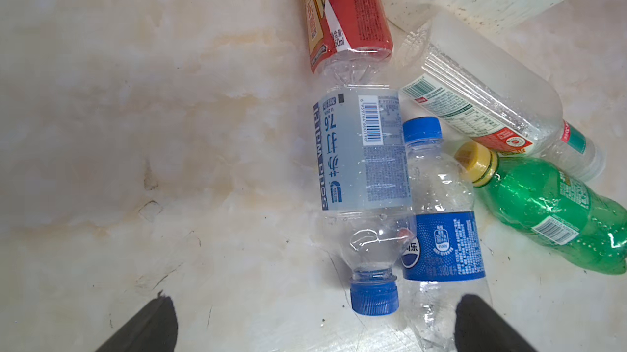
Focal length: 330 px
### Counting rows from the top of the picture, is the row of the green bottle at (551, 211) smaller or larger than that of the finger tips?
smaller

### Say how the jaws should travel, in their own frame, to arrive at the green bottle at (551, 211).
right 179 millimeters, then down 71 millimeters, then forward 132 millimeters

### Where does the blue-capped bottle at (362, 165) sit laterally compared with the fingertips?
right 33 millimeters

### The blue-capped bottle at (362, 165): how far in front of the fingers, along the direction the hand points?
about 116 millimeters

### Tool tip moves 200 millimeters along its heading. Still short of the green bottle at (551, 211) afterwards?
no

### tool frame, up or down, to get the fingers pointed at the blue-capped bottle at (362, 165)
down

